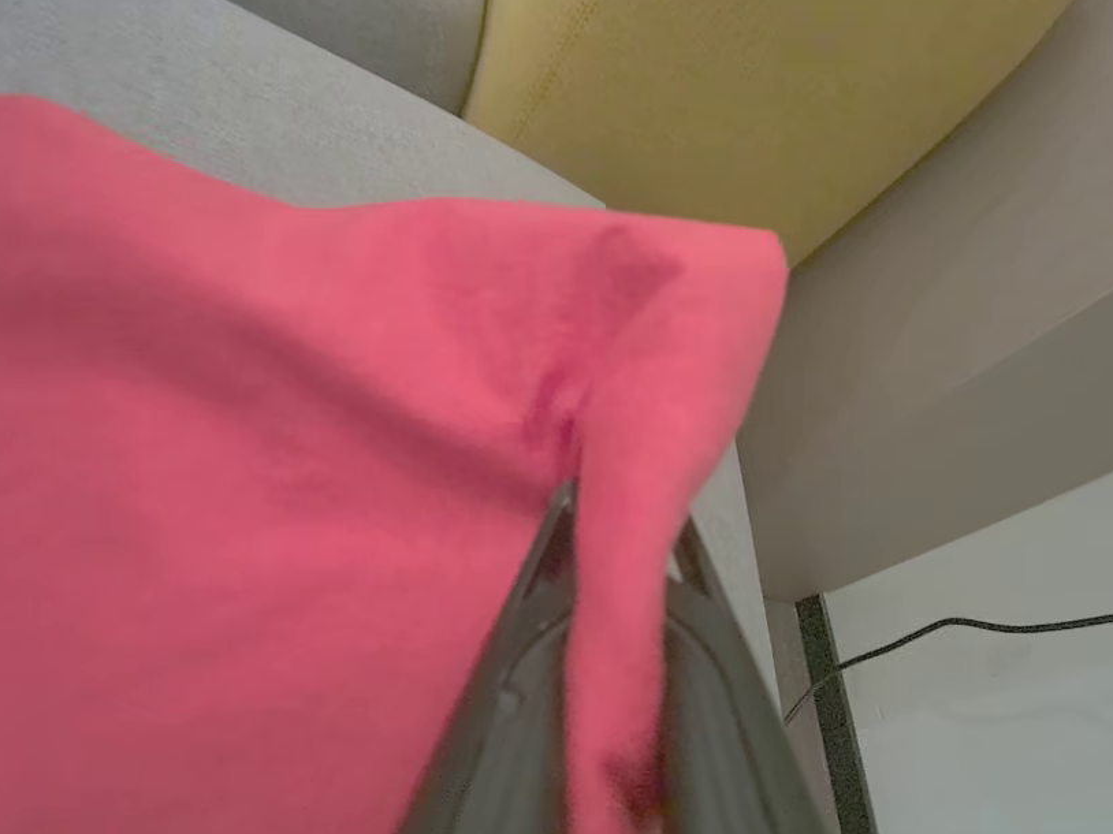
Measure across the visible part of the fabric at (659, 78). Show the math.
True size ≈ 37.5 cm
Endpoints: (475, 78), (1001, 78)
Apparent size = 1001 - 475 = 526 px
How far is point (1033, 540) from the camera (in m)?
0.611
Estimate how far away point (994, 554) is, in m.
0.637
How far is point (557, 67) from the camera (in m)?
0.454
